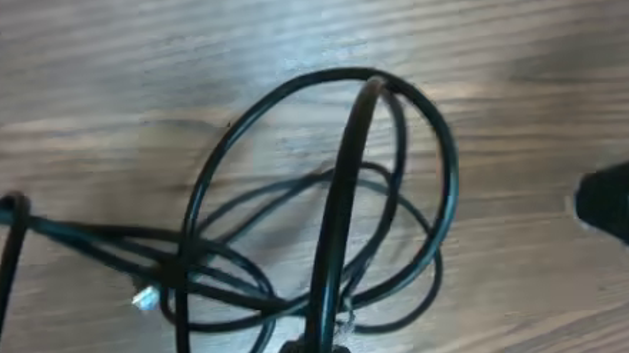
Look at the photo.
* **true distance the silver-tipped plug at column 143, row 296 to the surface at column 423, row 150:** 7.1 inches
* **true distance the surface at column 250, row 307 to the surface at column 152, row 239:** 2.7 inches
* **true distance the surface at column 509, row 59 to the surface at column 242, row 336:** 9.0 inches
* **true distance the surface at column 228, row 312 to the surface at column 283, row 245:** 2.0 inches
* **viewer distance to the silver-tipped plug at column 143, row 296:** 10.2 inches
* **depth to the surface at column 152, row 239:** 10.0 inches
* **the surface at column 242, row 336 z-depth:** 10.7 inches
* **the surface at column 423, row 150 camera distance:** 10.8 inches
